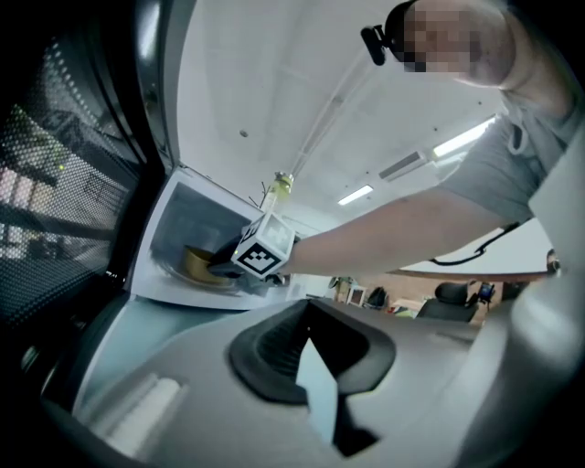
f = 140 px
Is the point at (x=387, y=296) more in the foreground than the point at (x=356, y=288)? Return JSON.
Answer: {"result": true}
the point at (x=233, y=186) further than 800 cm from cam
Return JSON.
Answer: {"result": false}
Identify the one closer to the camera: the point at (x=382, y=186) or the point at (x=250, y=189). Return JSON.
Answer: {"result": "point at (x=382, y=186)"}
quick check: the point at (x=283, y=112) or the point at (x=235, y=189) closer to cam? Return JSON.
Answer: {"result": "point at (x=283, y=112)"}
